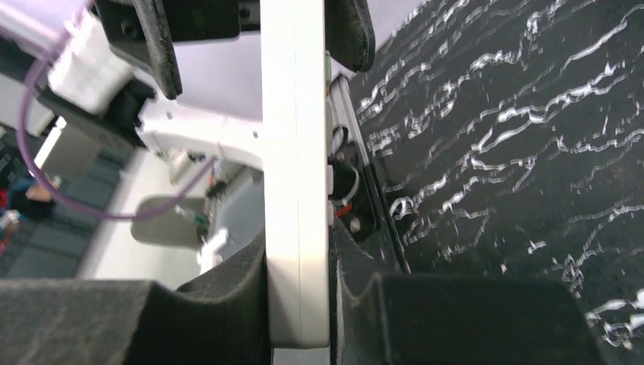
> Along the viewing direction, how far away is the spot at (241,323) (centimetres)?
6.9 centimetres
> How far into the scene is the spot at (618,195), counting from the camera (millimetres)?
269 millimetres
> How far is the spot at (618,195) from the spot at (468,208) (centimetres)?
12.9 centimetres
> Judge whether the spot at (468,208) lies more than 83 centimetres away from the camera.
No
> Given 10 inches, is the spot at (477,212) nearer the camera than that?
No
